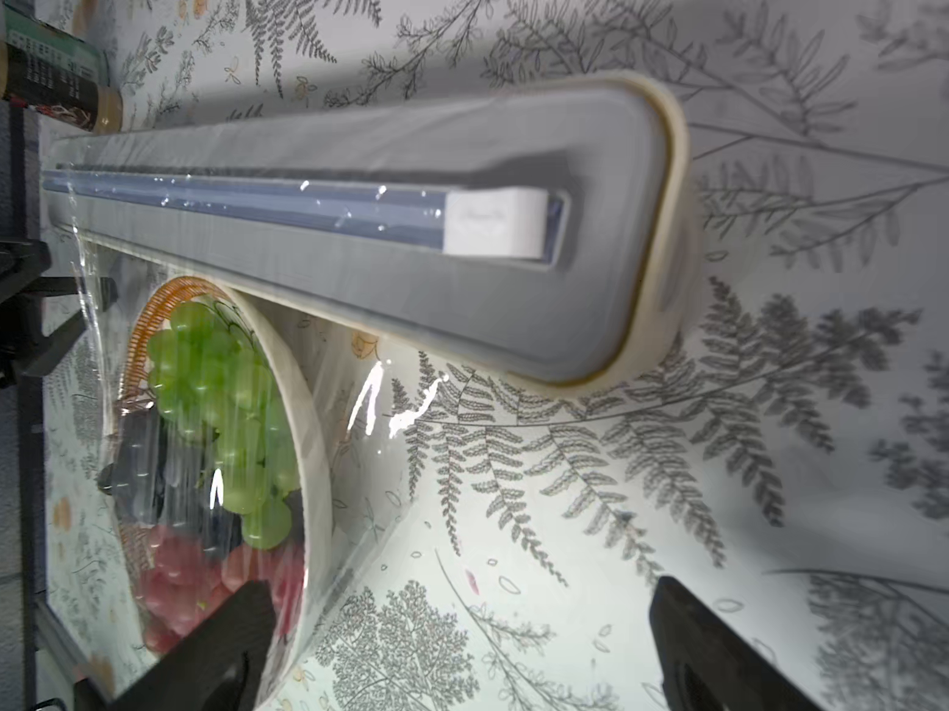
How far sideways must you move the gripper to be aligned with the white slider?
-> Right: 0.007 meters.
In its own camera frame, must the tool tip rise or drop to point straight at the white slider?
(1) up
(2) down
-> 1
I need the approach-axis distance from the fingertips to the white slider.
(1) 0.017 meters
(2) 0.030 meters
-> 1
